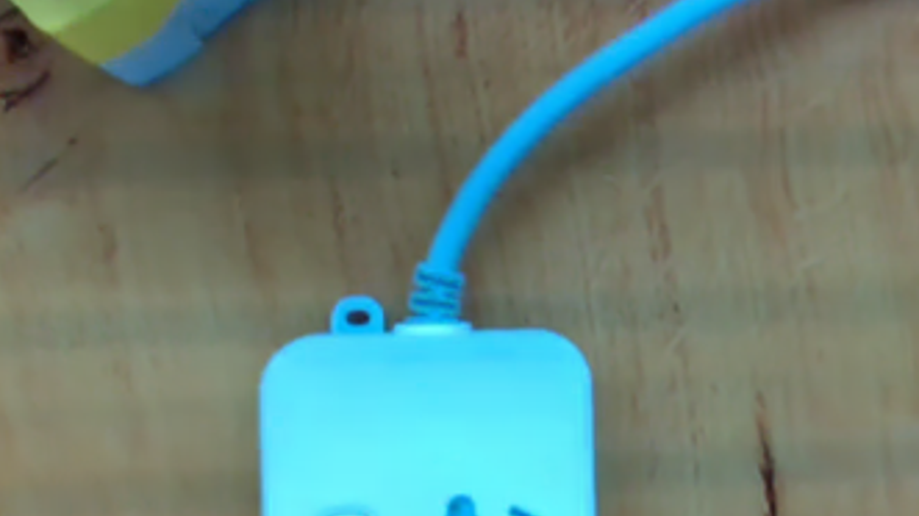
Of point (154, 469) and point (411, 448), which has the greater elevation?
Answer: It's point (411, 448).
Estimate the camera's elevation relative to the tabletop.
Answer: The camera is at 31.0 cm.
